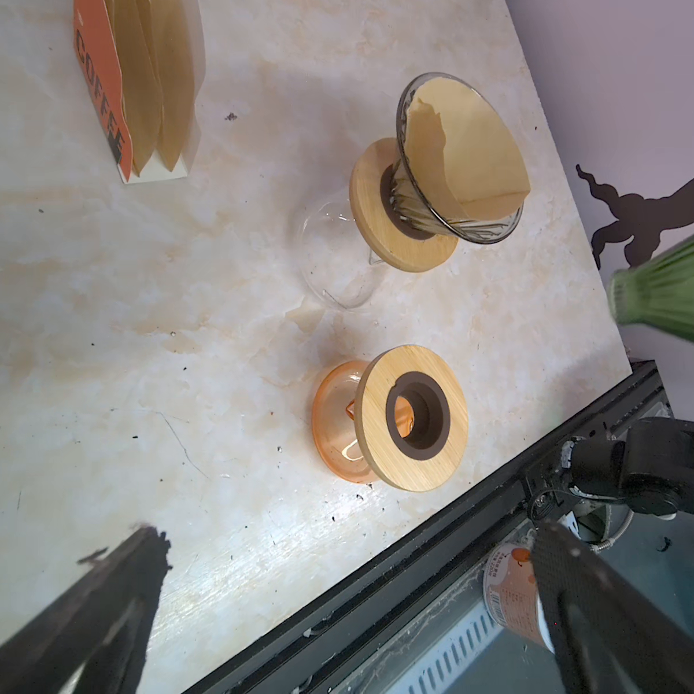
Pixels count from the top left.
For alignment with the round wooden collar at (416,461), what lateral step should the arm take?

5 cm to the right

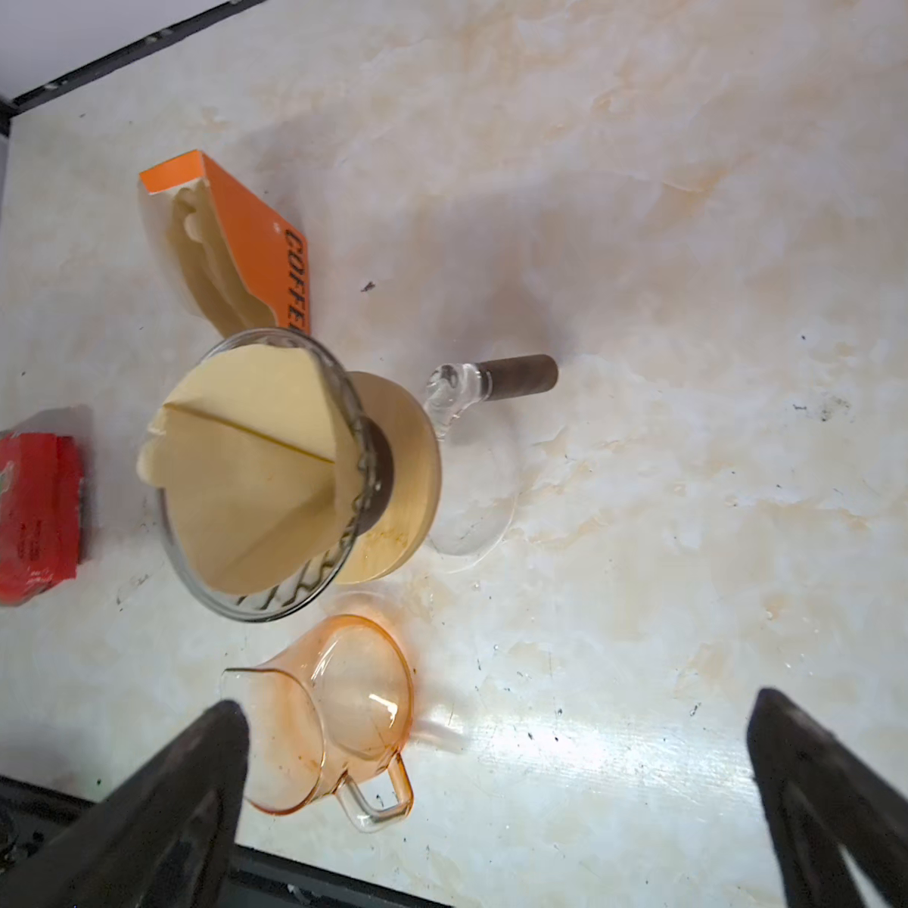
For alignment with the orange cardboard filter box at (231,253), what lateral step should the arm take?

17 cm to the left

